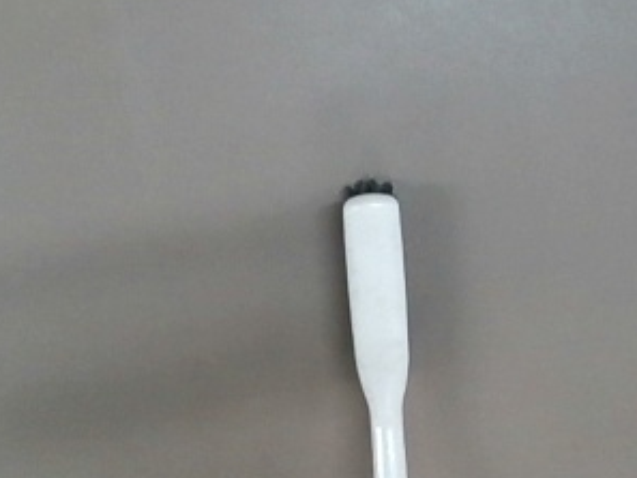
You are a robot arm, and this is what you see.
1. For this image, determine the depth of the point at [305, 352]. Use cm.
Roughly 63.1 cm from the viewpoint.
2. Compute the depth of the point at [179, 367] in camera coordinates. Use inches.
It's 25.1 in away.
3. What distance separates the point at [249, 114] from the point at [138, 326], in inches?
That's roughly 7.1 in.
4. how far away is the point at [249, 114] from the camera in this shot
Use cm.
Somewhere near 59.9 cm.
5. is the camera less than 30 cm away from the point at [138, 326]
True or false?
false
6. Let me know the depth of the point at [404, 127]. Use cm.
Looks like 59.5 cm.
